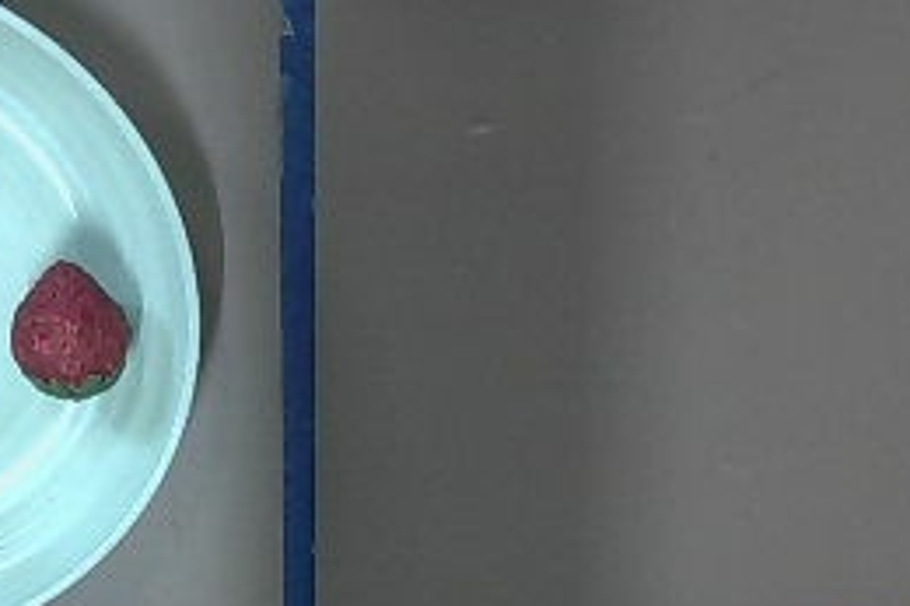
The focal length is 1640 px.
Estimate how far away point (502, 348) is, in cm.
47.1
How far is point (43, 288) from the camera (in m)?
0.43
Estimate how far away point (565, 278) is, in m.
0.47
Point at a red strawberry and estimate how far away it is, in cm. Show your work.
Position in the image: (68, 331)
Edge pixels: (27, 295), (114, 382)
Size in pixels = √((114 − 27)² + (382 − 295)²) = 123 px
Real size ≈ 3.2 cm
Depth = focal length × real size ÷ size in pixels = 1640 × 3.2 ÷ 123 = 42.7 cm
